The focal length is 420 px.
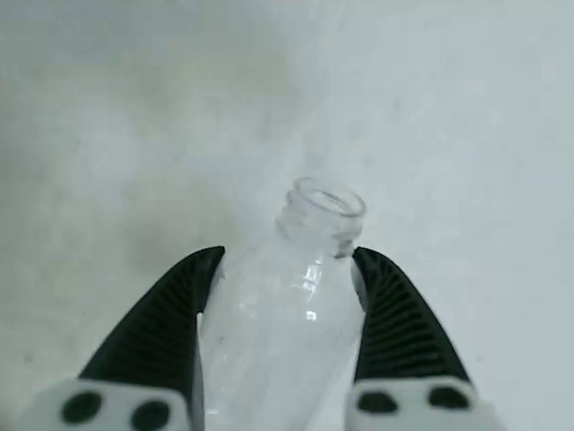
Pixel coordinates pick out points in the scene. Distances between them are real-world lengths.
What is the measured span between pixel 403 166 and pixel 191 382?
12.2 centimetres

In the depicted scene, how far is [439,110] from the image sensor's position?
16.3cm

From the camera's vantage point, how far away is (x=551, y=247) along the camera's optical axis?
18.7 centimetres

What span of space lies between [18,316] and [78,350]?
33 millimetres

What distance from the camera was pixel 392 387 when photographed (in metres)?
0.08

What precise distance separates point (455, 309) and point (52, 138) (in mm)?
192

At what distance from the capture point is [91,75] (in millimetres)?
161

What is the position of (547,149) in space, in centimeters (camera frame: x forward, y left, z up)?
(16.8, -10.5, 2.7)

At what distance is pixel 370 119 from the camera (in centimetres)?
16.4

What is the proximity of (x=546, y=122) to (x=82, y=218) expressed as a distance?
0.20 metres

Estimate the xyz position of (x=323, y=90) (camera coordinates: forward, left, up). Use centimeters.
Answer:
(16.0, -1.4, 4.8)

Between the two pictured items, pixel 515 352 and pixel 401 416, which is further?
pixel 515 352

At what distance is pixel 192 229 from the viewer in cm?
18.5

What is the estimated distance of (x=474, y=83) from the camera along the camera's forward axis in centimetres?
15.8

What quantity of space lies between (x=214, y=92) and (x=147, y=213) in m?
0.06

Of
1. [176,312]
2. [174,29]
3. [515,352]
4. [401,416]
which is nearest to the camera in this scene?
[401,416]

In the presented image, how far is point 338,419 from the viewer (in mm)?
236

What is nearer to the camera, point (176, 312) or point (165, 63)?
point (176, 312)

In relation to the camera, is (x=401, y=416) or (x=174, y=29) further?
(x=174, y=29)

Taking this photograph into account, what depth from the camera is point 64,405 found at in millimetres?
71

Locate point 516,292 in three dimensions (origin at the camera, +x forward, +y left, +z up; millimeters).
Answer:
(197, -108, -36)

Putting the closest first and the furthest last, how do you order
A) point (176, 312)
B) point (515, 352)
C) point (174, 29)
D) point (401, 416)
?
1. point (401, 416)
2. point (176, 312)
3. point (174, 29)
4. point (515, 352)

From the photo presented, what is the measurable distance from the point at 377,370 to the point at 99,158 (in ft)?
0.46
